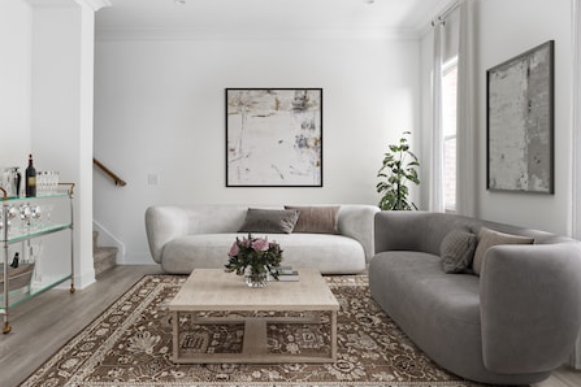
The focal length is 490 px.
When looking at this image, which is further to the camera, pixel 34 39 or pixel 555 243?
pixel 34 39

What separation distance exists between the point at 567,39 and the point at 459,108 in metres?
1.40

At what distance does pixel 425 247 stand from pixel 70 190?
326 centimetres

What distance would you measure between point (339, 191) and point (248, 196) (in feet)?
3.77

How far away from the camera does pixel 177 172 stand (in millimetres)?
6127

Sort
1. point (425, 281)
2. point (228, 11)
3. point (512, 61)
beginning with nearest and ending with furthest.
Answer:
point (425, 281) < point (512, 61) < point (228, 11)

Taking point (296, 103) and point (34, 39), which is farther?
point (296, 103)

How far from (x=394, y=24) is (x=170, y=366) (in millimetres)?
4878

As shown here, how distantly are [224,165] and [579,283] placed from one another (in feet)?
14.5

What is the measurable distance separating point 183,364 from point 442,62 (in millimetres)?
4110

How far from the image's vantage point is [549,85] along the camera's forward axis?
334cm

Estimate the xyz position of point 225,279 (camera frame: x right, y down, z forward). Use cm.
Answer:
(-44, 58, 329)

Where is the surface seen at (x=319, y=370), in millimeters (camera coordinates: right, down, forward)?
(152, 959, 2682)

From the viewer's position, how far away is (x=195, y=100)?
612 cm

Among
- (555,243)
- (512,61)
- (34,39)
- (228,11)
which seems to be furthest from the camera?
(228,11)

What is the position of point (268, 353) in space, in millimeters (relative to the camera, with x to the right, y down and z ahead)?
(-130, 927, 2851)

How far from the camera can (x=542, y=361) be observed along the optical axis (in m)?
2.37

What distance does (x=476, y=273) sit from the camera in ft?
10.7

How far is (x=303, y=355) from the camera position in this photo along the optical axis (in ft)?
9.39

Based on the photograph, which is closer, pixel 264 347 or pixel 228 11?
pixel 264 347

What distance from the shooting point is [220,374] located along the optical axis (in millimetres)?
2610

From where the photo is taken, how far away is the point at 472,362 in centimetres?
244

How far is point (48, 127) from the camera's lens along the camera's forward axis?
181 inches
